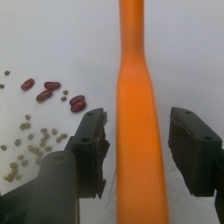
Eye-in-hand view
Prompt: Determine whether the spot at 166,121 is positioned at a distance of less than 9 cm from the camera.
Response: Nope

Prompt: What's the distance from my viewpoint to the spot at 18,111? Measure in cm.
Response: 19.8 cm

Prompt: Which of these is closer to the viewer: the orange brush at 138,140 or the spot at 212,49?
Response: The orange brush at 138,140

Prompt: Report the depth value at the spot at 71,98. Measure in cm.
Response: 20.0 cm

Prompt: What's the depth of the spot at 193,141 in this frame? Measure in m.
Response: 0.072 m

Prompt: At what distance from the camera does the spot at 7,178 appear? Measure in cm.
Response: 16.7 cm

